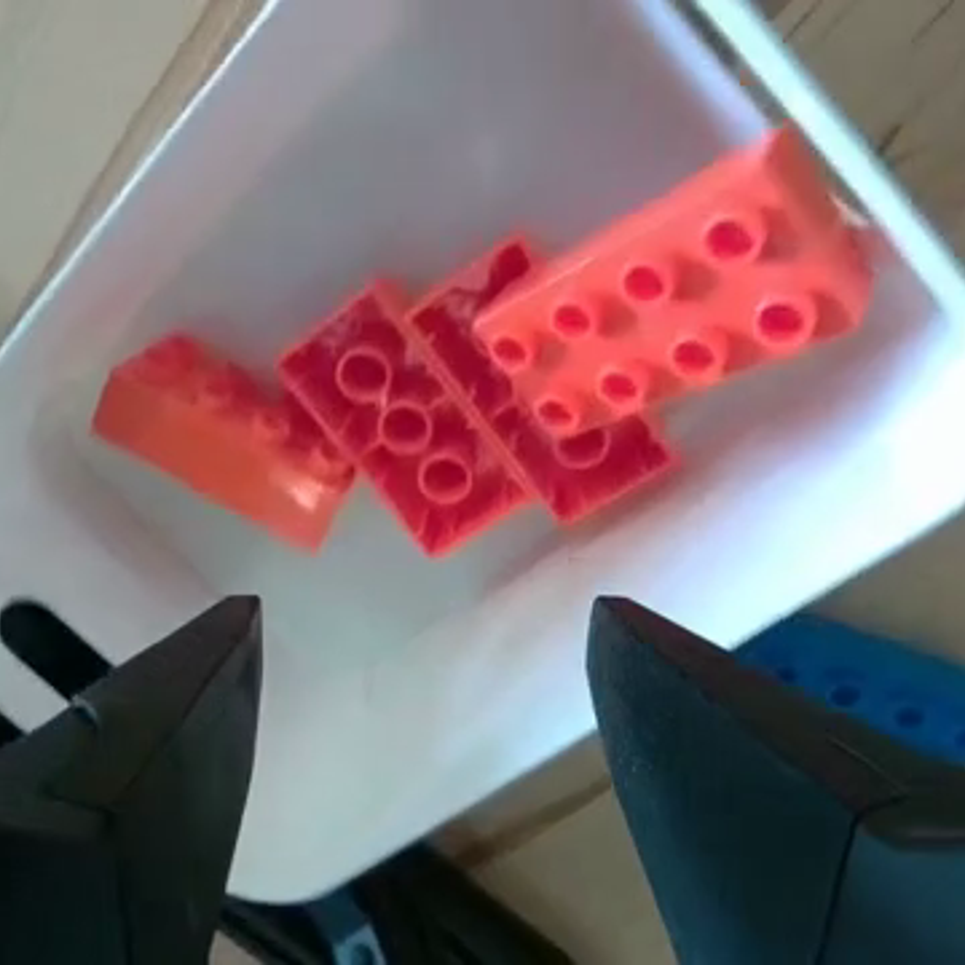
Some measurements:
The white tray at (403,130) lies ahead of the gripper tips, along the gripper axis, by 4.8 inches.
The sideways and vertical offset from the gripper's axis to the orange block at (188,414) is 2.0 inches left and 0.1 inches up.
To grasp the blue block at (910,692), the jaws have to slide right.
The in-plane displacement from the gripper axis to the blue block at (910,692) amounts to 5.0 inches right and 2.6 inches down.
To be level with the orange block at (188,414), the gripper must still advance 4.2 inches.
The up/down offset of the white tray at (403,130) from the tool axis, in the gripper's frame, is 2.6 inches up.
